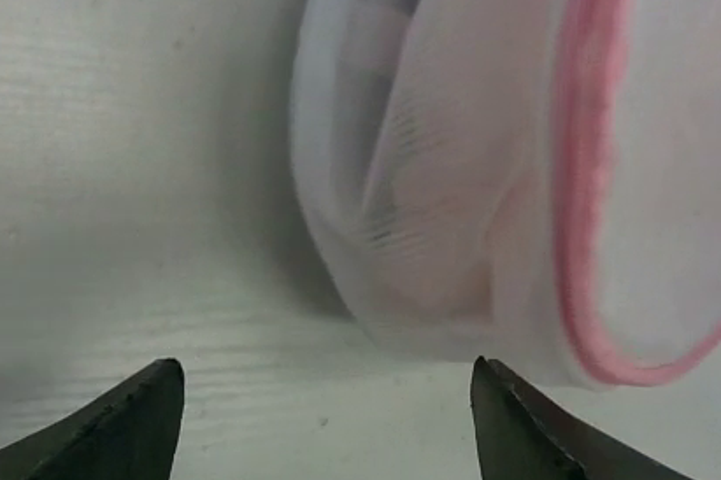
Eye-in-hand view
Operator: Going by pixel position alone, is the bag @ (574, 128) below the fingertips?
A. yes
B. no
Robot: B
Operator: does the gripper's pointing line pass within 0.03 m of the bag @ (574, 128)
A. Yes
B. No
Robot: B
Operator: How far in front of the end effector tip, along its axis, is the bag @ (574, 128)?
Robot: 2.3 cm
